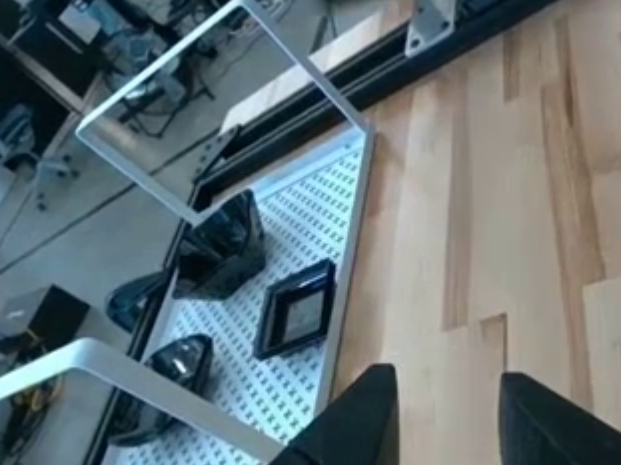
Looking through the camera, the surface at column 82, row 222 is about 4.12 m away.
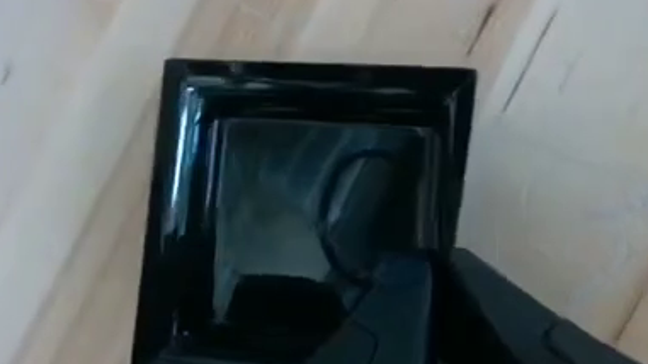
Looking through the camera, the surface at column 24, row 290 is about 0.13 m away.
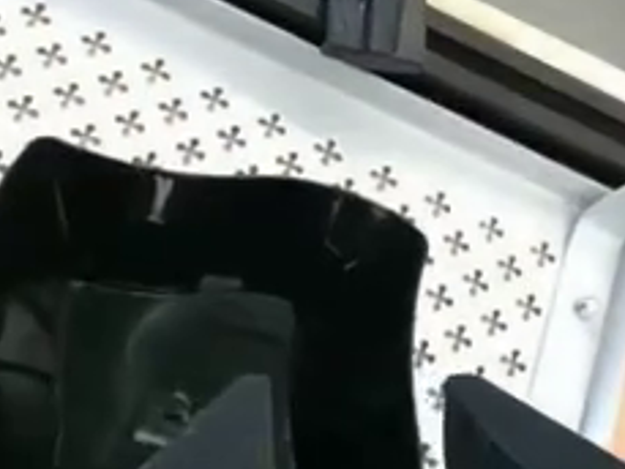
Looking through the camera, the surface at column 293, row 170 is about 0.23 m away.
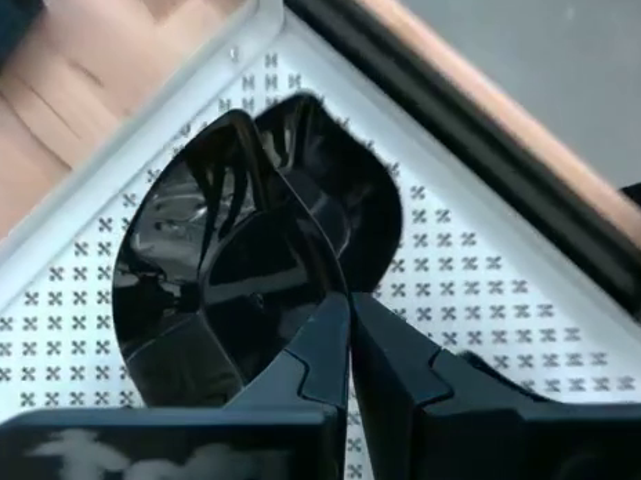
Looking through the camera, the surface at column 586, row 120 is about 1.08 m away.
